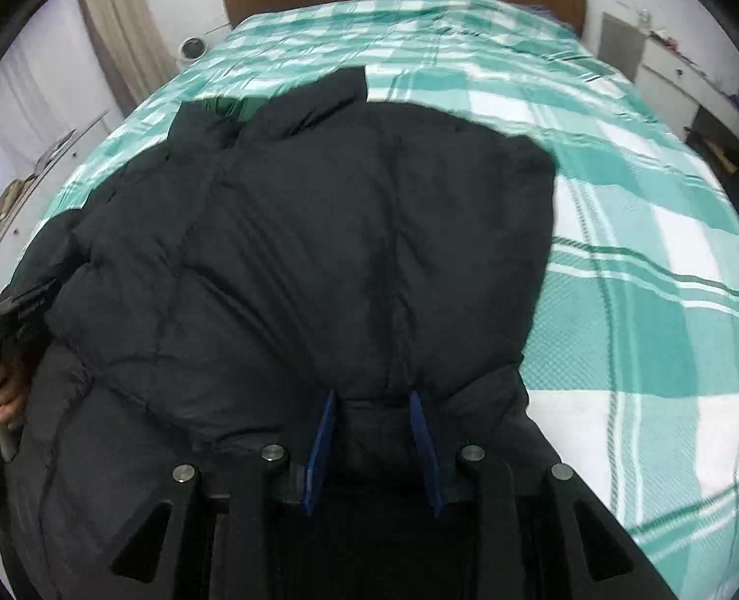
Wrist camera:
Seen from the camera, the point at (422,422) lies at a depth of 8.9cm.
The z-distance from the camera to the jacket seen at (338,233) is 13.7cm.
The real-world distance between the jacket seen at (338,233) and the point at (264,477) is approximately 10.6cm.
The distance separating the point at (609,161) and the point at (393,109) is roughly 21.9cm.
The point at (611,461) has a depth from the camera of 9.4cm.
The range from the camera to the point at (394,150) is 16.3cm.
The extra depth of the point at (609,161) over the point at (307,433) is 12.1cm.
